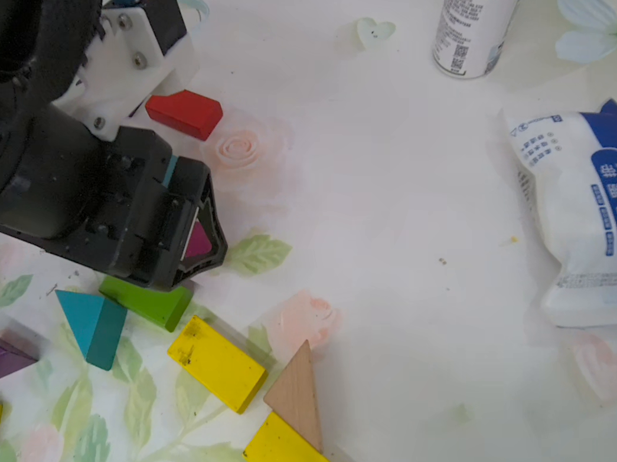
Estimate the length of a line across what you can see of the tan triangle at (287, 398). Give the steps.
Physical size ≈ 2.9 cm
Edges: (264, 402), (316, 395)
Apparent size = sqrt((316 - 264)^2 + (402 - 395)^2) = 52 px
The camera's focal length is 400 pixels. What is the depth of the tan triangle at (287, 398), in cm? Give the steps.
Depth = focal length * physical size / apparent size = 400 * 2.9 / 52 = 22.3 cm
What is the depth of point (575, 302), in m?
0.219
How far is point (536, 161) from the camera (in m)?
0.243
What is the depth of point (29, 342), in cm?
28.8
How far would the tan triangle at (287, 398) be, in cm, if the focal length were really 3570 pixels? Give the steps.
Depth = focal length * physical size / apparent size = 3570 * 2.9 / 52 = 199.1 cm
